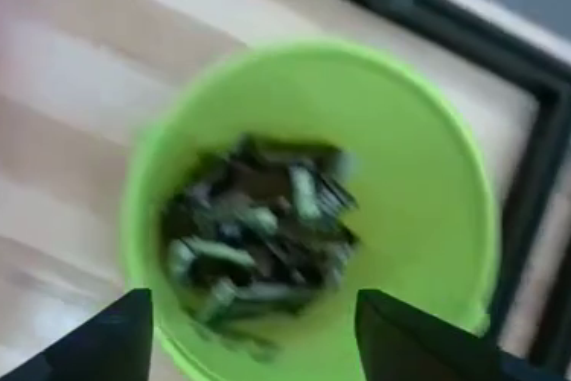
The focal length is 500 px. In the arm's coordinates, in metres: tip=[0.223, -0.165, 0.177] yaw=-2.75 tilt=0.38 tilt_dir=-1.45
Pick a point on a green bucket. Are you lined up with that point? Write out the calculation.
Green bucket: pixel (451, 235)
Going straight down, the gripper lands at: (207, 267)
Offset right in the picture: about 0.102 m
Offset up in the picture: about 0.019 m
Picture right, in the arm's axes = (cos(yaw), sin(yaw)) = (cos(-2.75), sin(-2.75)) = (-0.924, -0.382)
Picture up, in the arm's axes = (-sin(yaw), cos(yaw)) = (0.382, -0.924)
Move = offset right * picture right + offset up * picture up = 0.102 * (-0.924, -0.382) + 0.019 * (0.382, -0.924) = (-0.087, -0.057) m
Target = tip + move = (0.223, -0.165) + (-0.087, -0.057) = (0.136, -0.222) m
Length of the move = sqrt((-0.087)^2 + (-0.057)^2) = 0.104 m
Lined up (within 0.02 m)? 0.104 >= 0.02, so no
